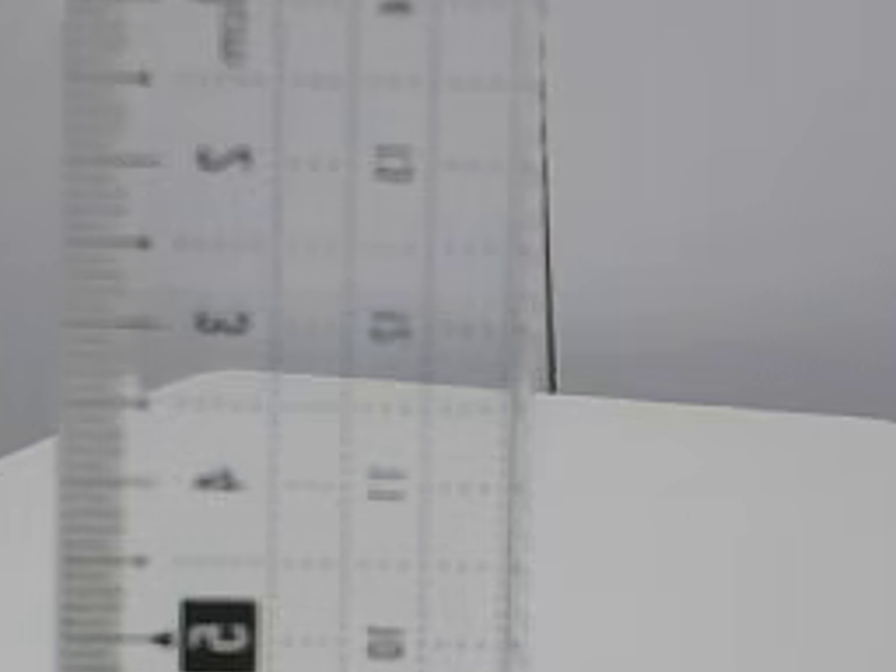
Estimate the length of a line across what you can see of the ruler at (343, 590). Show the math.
Real span ≈ 3.0 cm
Opposite edges: (62, 589), (521, 592)
Apparent span = √((521 - 62)² + (592 - 589)²) = 459 px
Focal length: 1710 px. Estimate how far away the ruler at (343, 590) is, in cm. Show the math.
Distance = focal length × real span / apparent span = 1710 × 3.0 / 459 = 11.2 cm
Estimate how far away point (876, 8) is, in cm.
80.4
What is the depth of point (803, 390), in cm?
89.1
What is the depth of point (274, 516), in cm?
11.0
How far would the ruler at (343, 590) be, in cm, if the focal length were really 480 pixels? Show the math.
Distance = focal length × real span / apparent span = 480 × 3.0 / 459 = 3.1 cm
